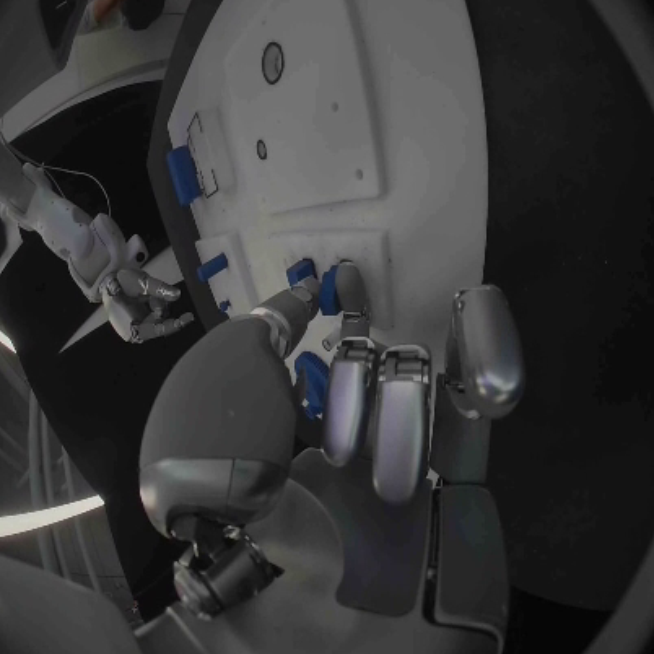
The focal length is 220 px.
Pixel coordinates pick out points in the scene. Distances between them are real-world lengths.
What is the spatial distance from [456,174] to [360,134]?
0.154 ft

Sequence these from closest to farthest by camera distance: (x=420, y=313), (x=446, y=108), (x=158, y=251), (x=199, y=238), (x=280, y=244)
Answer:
(x=446, y=108), (x=420, y=313), (x=280, y=244), (x=199, y=238), (x=158, y=251)

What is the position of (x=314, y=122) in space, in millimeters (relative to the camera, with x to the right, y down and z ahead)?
(-6, -89, 102)

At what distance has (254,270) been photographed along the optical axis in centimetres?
24.0

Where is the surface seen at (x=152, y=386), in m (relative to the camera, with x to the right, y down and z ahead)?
(-1.032, 0.285, 1.048)

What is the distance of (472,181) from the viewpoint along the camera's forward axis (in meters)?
0.077

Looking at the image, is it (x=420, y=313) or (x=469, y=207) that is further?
(x=420, y=313)

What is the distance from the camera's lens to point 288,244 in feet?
0.539

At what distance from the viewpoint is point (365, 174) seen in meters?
0.099

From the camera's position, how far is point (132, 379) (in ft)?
3.241

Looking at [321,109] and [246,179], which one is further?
[246,179]

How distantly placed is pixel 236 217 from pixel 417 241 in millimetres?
192

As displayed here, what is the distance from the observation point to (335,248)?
13.4cm

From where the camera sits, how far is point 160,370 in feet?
3.559

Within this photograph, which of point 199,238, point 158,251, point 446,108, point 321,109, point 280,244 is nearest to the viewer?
point 446,108

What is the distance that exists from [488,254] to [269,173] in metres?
0.145

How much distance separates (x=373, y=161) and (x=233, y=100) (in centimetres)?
12.8

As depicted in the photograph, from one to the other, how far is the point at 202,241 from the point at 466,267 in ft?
1.087

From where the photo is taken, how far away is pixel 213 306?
45.0 cm

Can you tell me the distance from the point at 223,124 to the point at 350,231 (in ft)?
0.527

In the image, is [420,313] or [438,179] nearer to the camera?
[438,179]

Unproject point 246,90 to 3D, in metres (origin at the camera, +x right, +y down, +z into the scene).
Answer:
(-0.056, -0.136, 0.118)

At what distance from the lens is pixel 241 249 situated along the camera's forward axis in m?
0.238
